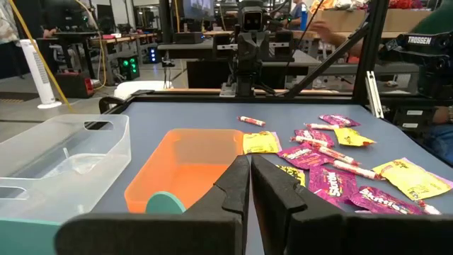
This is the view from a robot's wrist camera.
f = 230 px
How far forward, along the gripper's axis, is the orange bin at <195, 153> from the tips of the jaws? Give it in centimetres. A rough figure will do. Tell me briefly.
Looks like 27 centimeters.
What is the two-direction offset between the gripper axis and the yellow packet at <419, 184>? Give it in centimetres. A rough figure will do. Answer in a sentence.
Move the gripper 28 centimeters to the right and 14 centimeters down.
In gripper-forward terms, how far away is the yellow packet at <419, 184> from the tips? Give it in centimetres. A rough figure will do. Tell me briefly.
I'd say 20 centimeters.
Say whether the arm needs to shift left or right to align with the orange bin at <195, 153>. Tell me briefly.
Easy: left.
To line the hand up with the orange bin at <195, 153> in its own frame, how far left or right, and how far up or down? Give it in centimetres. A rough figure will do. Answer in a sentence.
Move the gripper 7 centimeters to the left and 12 centimeters down.
